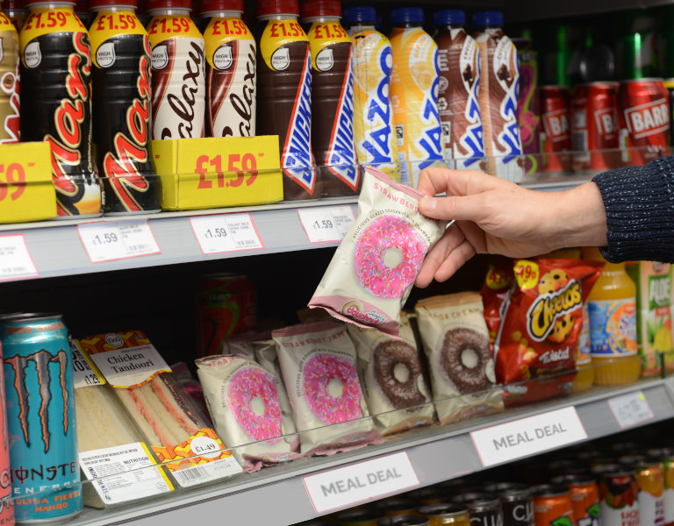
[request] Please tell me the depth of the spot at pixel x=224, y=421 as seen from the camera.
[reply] That's 50.2 inches.
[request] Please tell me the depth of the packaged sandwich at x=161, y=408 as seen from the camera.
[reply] That's 49.8 inches.
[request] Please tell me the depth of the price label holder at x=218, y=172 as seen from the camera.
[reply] That's 46.8 inches.
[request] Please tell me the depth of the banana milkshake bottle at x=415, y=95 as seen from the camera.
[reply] That's 54.8 inches.
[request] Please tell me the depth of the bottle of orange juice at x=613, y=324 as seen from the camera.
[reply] That's 61.1 inches.
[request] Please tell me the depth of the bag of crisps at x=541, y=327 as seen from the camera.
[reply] That's 57.5 inches.
